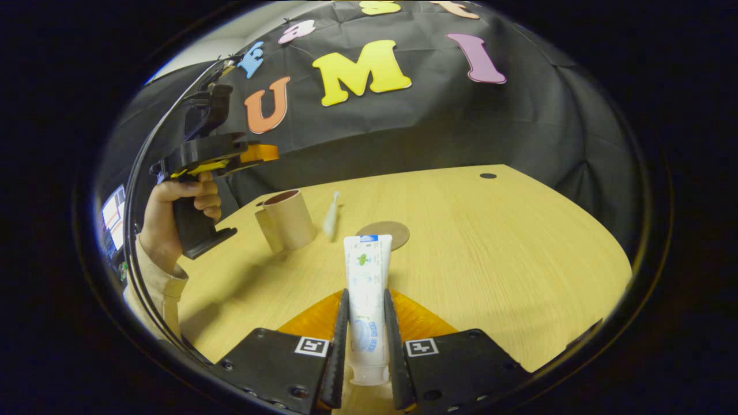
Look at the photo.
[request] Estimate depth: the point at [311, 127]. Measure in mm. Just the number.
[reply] 643
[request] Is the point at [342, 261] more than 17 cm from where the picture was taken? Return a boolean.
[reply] true
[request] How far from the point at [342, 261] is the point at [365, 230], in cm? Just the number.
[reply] 8.9
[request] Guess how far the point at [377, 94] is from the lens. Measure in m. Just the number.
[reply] 0.532
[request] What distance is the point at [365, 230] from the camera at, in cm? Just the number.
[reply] 32.7
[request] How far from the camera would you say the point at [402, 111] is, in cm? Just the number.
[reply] 53.9
